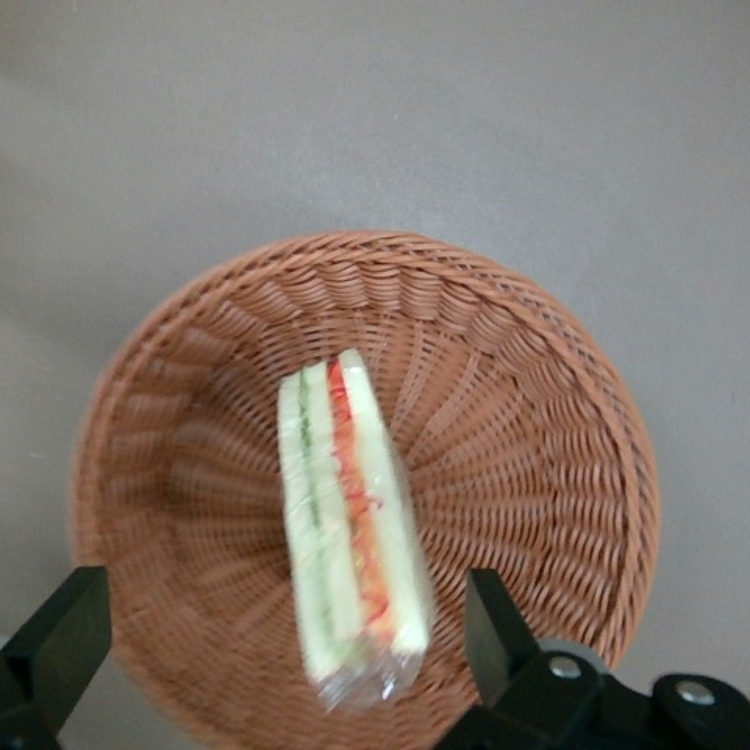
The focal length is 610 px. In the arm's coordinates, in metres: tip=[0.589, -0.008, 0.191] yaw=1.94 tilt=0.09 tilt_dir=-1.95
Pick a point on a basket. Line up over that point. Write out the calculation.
Basket: pixel (538, 405)
Where the gripper would land: (324, 474)
Gap right in the picture ~ 0.110 m
Gap up in the picture ~ 0.022 m
Picture right, in the arm's axes = (cos(yaw), sin(yaw)) = (cos(1.94), sin(1.94)) = (-0.361, 0.933)
Picture up, in the arm's axes = (-sin(yaw), cos(yaw)) = (-0.933, -0.361)
Move = gap right * picture right + gap up * picture up = 0.110 * (-0.361, 0.933) + 0.022 * (-0.933, -0.361) = (-0.060, 0.095) m
Target = tip + move = (0.589, -0.008) + (-0.060, 0.095) = (0.529, 0.087) m
Length of the move = sqrt((-0.060)**2 + 0.095**2) = 0.112 m
Already lined up (within 0.02 m)? 0.112 >= 0.02, so no
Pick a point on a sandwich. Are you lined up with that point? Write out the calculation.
Sandwich: pixel (349, 522)
Where the gripper would land: (324, 474)
Gap right in the picture ~ 0.012 m
Gap up in the picture ~ -0.016 m
Picture right, in the arm's axes = (cos(yaw), sin(yaw)) = (cos(1.94), sin(1.94)) = (-0.361, 0.933)
Picture up, in the arm's axes = (-sin(yaw), cos(yaw)) = (-0.933, -0.361)
Move = gap right * picture right + gap up * picture up = 0.012 * (-0.361, 0.933) + (-0.016) * (-0.933, -0.361) = (0.011, 0.017) m
Target = tip + move = (0.589, -0.008) + (0.011, 0.017) = (0.600, 0.009) m
Length of the move = sqrt(0.011**2 + 0.017**2) = 0.02025 m
Lined up (within 0.02 m)? 0.02025 >= 0.02, so no
